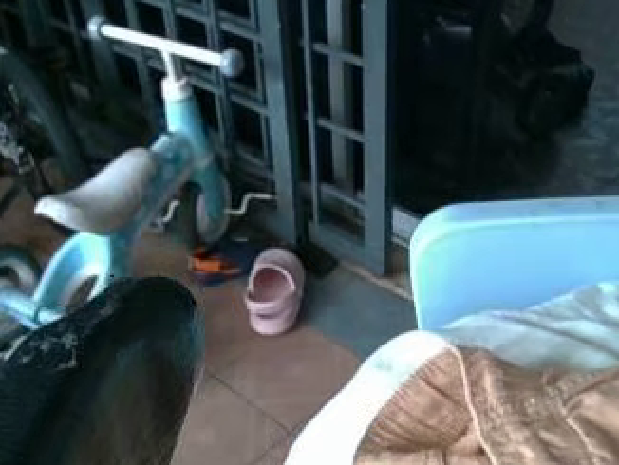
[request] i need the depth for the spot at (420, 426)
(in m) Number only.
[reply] 0.34
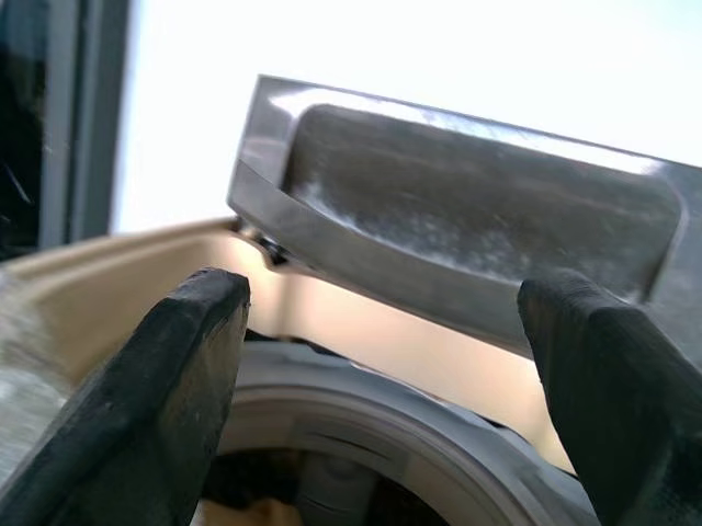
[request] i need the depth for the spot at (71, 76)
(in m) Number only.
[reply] 0.65
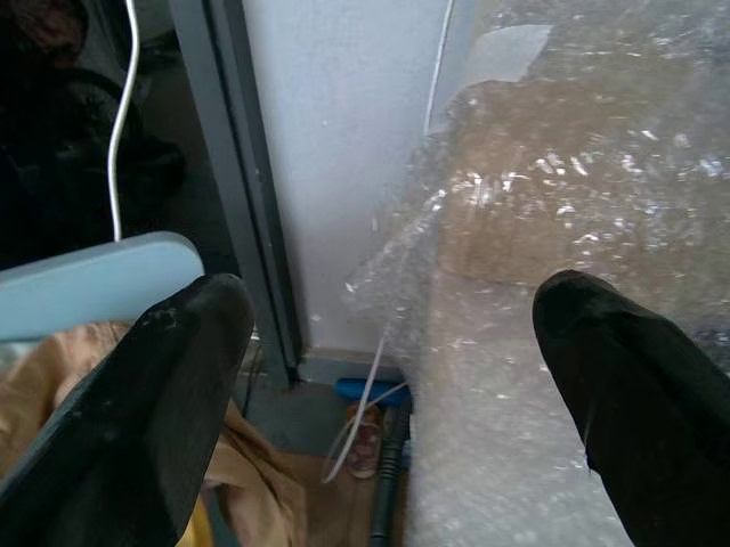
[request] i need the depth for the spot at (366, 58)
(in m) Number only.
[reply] 0.66
